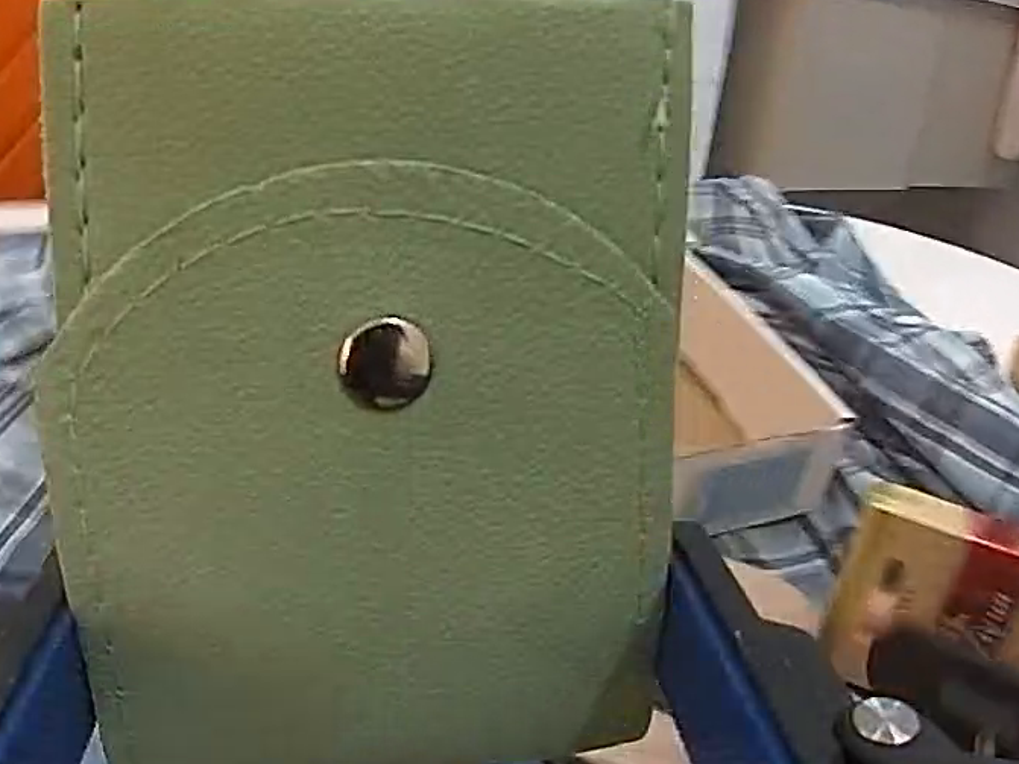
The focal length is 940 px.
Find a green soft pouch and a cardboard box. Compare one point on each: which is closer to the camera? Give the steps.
Green soft pouch: pixel (318, 588), depth ~ 9.7 cm
Cardboard box: pixel (925, 561), depth ~ 21.8 cm
Depths: 9.7 < 21.8
Closer: green soft pouch
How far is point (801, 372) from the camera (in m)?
0.310
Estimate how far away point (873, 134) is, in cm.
150.3
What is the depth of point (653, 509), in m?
0.101
